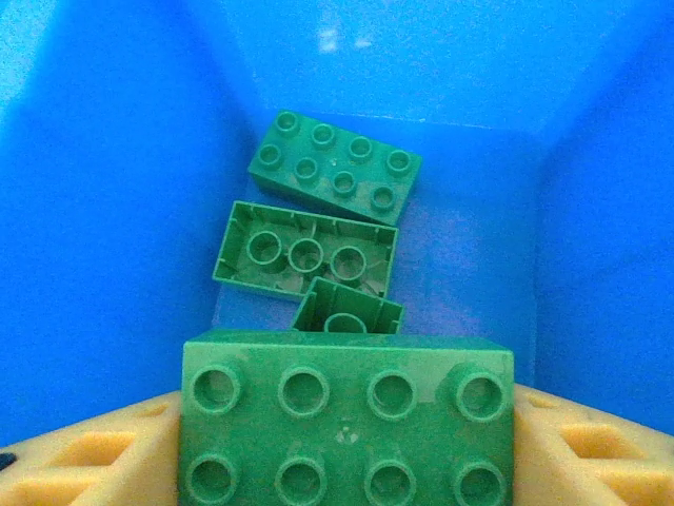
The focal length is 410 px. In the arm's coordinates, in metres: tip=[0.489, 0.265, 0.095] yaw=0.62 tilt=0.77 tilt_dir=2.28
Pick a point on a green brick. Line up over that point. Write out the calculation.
Green brick: pixel (348, 411)
Going straight down, the gripper lands at: (343, 409)
Error right in the picture: about 0.003 m
Error up in the picture: about 0.000 m
Picture right, in the arm's axes = (cos(yaw), sin(yaw)) = (cos(0.62), sin(0.62)) = (0.814, 0.581)
Picture up, in the arm's axes = (-sin(yaw), cos(yaw)) = (-0.581, 0.814)
Move = error right * picture right + error up * picture up = 0.003 * (0.814, 0.581) + 0.000 * (-0.581, 0.814) = (0.002, 0.002) m
New position = tip + move = (0.489, 0.265) + (0.002, 0.002) = (0.491, 0.267) m
Length of the move = sqrt(0.002^2 + 0.002^2) = 0.003 m
Lined up to begin with (within 0.02 m)? 0.003 < 0.02, so yes
